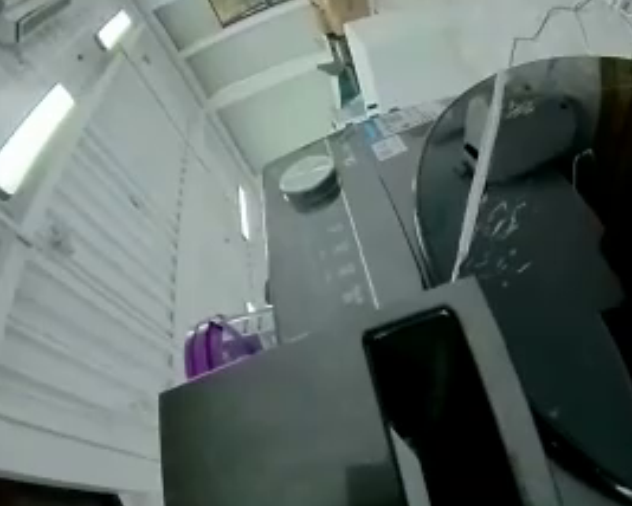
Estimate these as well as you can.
- Distance from camera to the surface at (382, 242) minus distance to the surface at (370, 386): what is it?
- Around 0.23 meters, I think.
- Tell me how far it is between the surface at (370, 386) and the surface at (289, 117).
- Somewhere around 6.55 meters.
- The surface at (289, 117): how much farther than the surface at (121, 362)?
- Something like 3.82 meters.
- Please compare the surface at (147, 284) and the surface at (346, 65) and say which is nearer to the camera.
- The surface at (147, 284) is in front.
